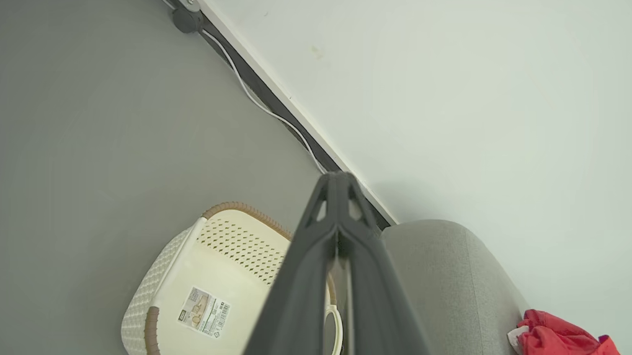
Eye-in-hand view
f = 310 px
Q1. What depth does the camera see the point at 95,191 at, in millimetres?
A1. That's 395 mm.

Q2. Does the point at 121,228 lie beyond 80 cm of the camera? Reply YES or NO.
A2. NO

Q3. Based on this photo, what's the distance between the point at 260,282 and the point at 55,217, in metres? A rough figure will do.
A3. That's roughly 0.30 m.

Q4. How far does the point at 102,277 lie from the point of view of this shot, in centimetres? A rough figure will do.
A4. 38 cm, roughly.

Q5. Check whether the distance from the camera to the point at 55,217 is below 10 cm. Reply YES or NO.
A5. NO

